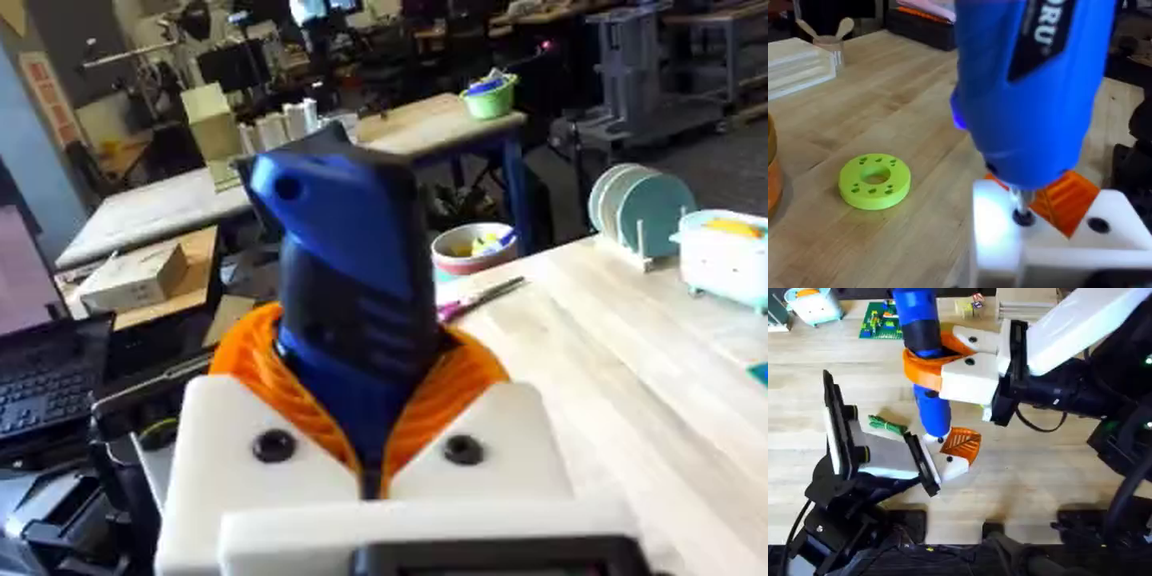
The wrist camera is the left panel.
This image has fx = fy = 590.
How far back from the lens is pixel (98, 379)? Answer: 0.84m
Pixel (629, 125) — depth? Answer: 2.92m
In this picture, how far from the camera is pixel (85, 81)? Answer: 3.49m
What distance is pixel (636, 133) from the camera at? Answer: 2.84m
